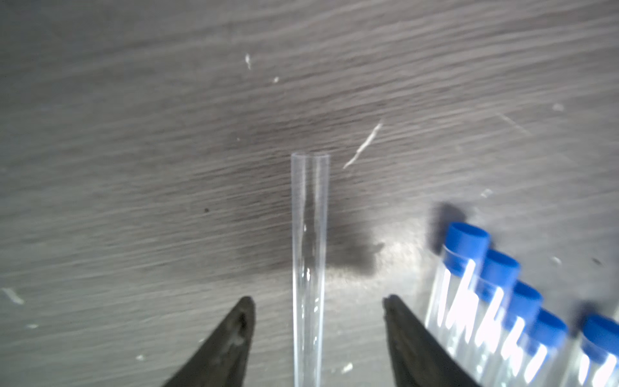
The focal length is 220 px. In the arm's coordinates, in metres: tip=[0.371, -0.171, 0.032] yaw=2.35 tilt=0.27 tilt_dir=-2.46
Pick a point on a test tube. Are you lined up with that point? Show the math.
Test tube: pixel (308, 165)
Spot straight below the gripper: (311, 290)
Error right in the image ≈ -0.001 m
Error up in the image ≈ 0.059 m
Image right, in the arm's axes = (cos(yaw), sin(yaw)) = (cos(2.35), sin(2.35)) = (-0.703, 0.711)
Image up, in the arm's axes = (-sin(yaw), cos(yaw)) = (-0.711, -0.703)
Move = error right × image right + error up × image up = -0.001 × (-0.703, 0.711) + 0.059 × (-0.711, -0.703) = (-0.041, -0.042) m
New position = tip + move = (0.371, -0.171) + (-0.041, -0.042) = (0.330, -0.213) m
Length of the move = √((-0.041)² + (-0.042)²) = 0.059 m
Lined up (within 0.02 m)? 0.059 ≥ 0.02, so no
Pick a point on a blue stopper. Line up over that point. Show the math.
Blue stopper: pixel (467, 241)
Spot straight below the gripper: (311, 290)
Error right in the image ≈ 0.066 m
Error up in the image ≈ 0.029 m
Image right, in the arm's axes = (cos(yaw), sin(yaw)) = (cos(2.35), sin(2.35)) = (-0.703, 0.711)
Image up, in the arm's axes = (-sin(yaw), cos(yaw)) = (-0.711, -0.703)
Move = error right × image right + error up × image up = 0.066 × (-0.703, 0.711) + 0.029 × (-0.711, -0.703) = (-0.067, 0.027) m
New position = tip + move = (0.371, -0.171) + (-0.067, 0.027) = (0.304, -0.144) m
Length of the move = √((-0.067)² + 0.027²) = 0.072 m
Lined up to begin with (within 0.02 m)? 0.072 ≥ 0.02, so no
